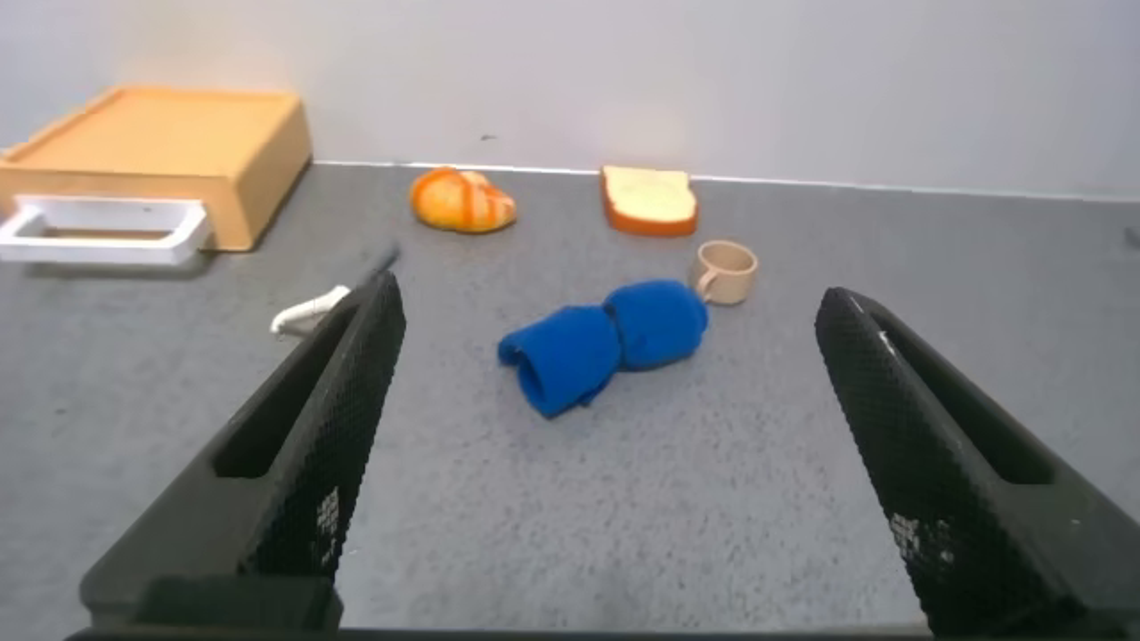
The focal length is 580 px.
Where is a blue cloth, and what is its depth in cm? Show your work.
Pixel: (563, 349)
Opposite edges: (520, 381), (617, 336)
Size in the image = sqrt((617 - 520)^2 + (381 - 336)^2) = 107 px
Real size ≈ 7.7 cm
Depth = focal length * real size / size in the image = 580 * 7.7 / 107 = 41.7 cm
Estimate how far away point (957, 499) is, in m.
0.079
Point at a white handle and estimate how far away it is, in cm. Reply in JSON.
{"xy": [84, 214], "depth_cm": 49.0}
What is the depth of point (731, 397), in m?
0.433
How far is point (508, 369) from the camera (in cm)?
44.0
